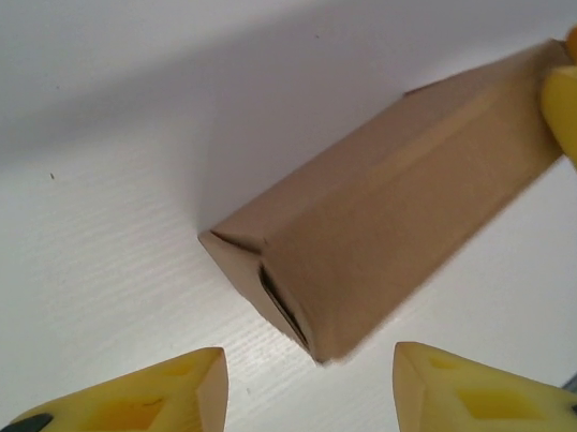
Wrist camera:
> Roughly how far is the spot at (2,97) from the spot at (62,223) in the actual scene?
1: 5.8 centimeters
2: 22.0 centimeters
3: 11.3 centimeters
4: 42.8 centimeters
1
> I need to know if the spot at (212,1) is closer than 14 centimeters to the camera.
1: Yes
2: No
2
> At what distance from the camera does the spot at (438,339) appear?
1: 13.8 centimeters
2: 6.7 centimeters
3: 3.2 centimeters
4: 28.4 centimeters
4
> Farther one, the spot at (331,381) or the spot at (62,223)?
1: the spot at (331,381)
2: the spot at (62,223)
1
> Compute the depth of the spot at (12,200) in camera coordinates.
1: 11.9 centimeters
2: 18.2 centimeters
2
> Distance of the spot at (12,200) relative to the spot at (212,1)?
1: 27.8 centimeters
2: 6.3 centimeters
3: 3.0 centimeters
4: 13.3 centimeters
4
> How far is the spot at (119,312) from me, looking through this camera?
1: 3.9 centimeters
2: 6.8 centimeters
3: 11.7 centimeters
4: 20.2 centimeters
4
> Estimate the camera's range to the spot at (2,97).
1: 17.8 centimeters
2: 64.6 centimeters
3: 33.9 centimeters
1
